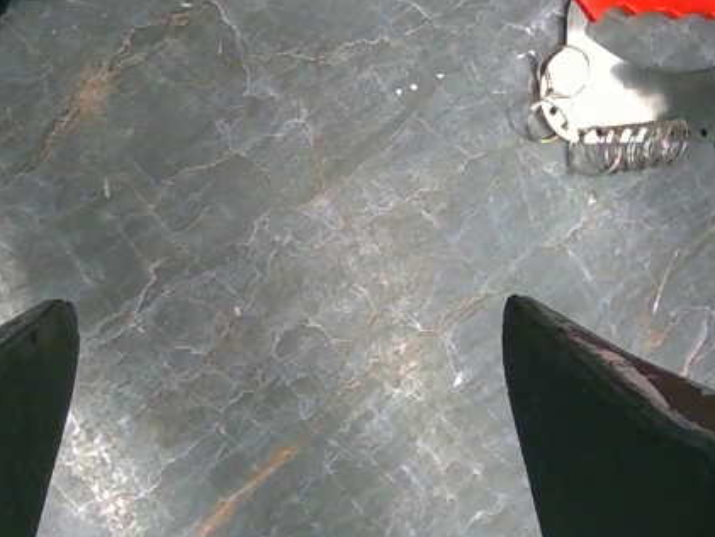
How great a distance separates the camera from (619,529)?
10.1 cm

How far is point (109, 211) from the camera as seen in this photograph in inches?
10.94

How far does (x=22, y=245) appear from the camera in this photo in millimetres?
268

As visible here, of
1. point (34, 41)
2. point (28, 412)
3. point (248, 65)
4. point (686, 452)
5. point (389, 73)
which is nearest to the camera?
point (686, 452)

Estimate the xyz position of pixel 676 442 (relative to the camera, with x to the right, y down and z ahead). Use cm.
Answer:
(3.5, 1.9, 8.5)

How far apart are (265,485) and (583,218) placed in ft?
0.62

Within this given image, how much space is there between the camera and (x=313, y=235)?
0.31m

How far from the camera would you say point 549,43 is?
336 millimetres

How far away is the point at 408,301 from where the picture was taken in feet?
1.07

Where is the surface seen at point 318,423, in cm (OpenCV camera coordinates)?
(-1.8, 6.6, 31.8)

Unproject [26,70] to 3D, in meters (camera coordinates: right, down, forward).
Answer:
(-0.124, -0.074, 0.261)

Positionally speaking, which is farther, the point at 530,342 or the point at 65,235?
the point at 65,235

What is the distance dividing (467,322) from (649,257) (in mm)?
101

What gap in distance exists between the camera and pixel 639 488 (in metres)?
0.10

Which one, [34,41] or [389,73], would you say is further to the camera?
[389,73]

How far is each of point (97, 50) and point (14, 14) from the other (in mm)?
32

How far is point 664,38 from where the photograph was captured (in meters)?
0.36

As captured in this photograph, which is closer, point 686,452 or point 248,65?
point 686,452

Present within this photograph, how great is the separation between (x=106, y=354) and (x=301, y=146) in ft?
0.38

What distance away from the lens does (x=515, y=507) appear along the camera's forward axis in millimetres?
358

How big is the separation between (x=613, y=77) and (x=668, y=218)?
2.94 inches

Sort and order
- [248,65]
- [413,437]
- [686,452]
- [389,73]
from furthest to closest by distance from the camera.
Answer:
[413,437]
[389,73]
[248,65]
[686,452]

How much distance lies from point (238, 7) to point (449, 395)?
19.1 cm
